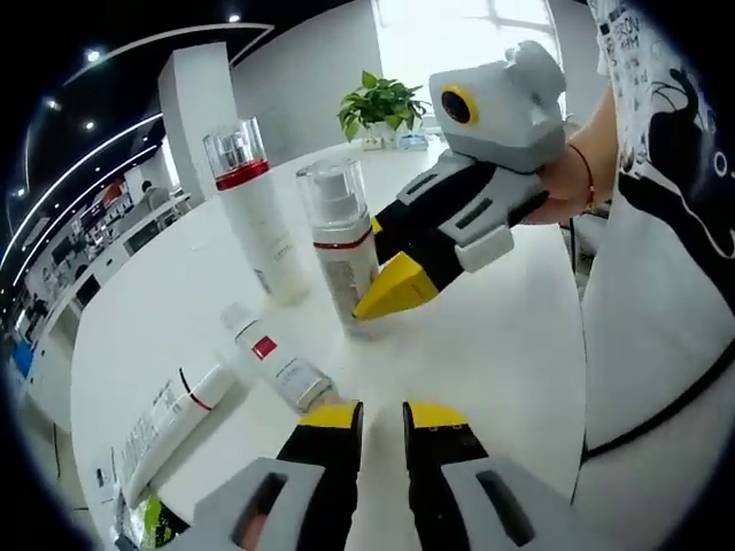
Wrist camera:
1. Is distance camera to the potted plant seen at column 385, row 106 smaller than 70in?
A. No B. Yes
B
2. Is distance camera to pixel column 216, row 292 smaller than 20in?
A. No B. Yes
B
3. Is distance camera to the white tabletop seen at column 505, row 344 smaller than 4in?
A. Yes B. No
B
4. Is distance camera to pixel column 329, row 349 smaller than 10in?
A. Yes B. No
A
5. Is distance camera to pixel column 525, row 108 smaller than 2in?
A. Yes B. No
B
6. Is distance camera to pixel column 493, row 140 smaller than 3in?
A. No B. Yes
A
